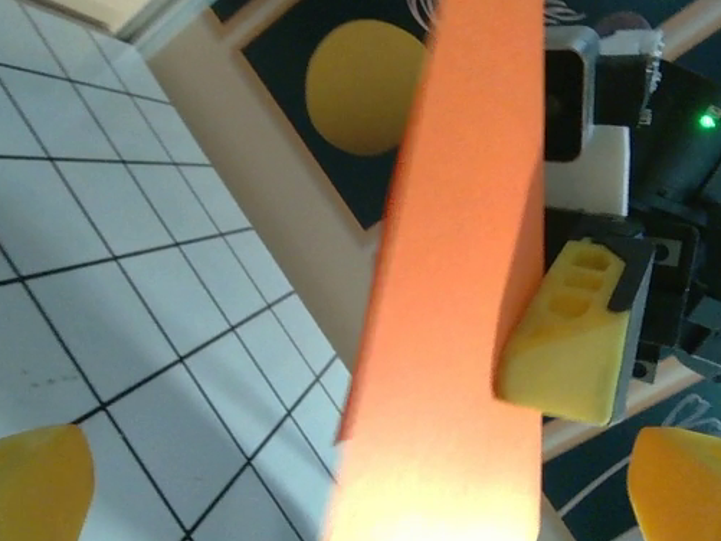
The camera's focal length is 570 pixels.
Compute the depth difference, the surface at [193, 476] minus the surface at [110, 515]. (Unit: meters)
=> by 0.074 metres
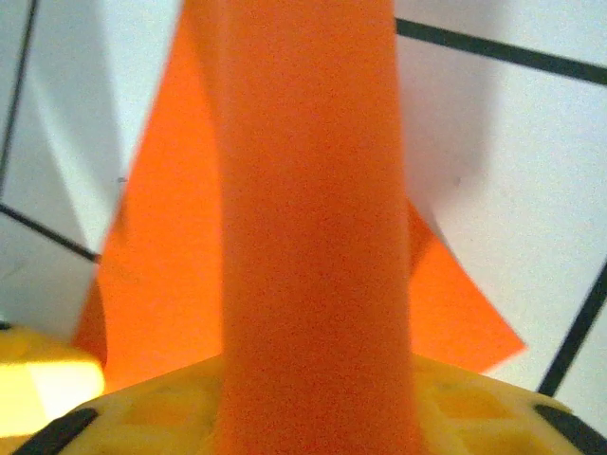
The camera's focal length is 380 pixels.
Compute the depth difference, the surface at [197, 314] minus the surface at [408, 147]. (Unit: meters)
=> by 0.026 metres
